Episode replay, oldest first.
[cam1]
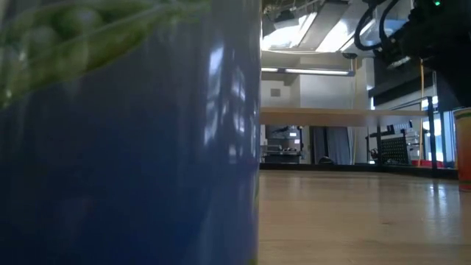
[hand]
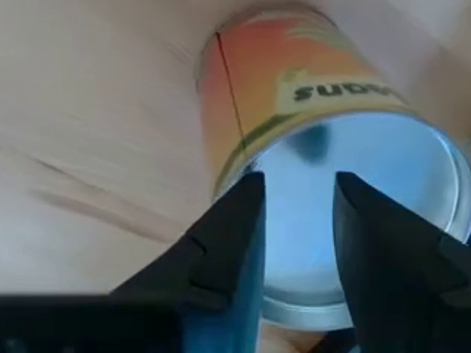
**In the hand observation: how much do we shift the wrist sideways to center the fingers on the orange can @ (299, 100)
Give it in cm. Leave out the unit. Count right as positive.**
-0.2

